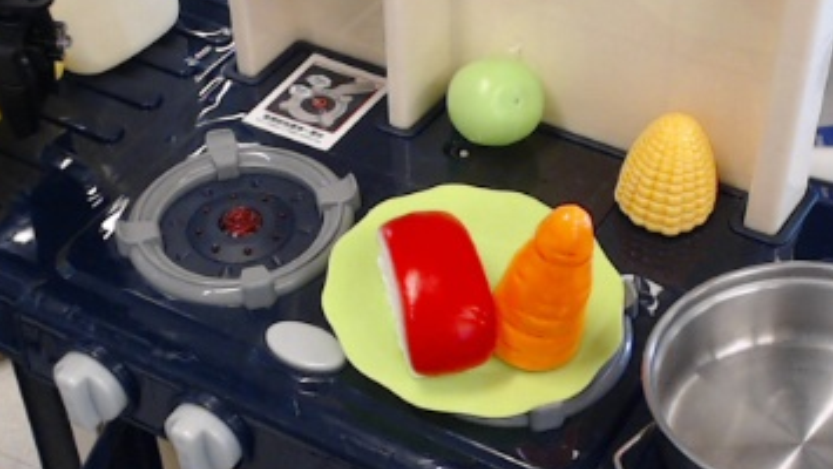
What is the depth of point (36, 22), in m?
0.48
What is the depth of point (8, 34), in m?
0.48
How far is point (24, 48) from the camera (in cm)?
48.7
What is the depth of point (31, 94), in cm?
50.2
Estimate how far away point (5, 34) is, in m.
0.48
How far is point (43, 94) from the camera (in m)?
0.53
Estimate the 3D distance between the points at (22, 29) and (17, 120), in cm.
4.3
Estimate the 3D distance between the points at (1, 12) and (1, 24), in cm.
0.9
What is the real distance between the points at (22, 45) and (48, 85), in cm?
4.6
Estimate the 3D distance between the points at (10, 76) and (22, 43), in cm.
1.3
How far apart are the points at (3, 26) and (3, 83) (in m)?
0.02
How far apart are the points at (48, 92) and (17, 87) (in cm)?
3.7
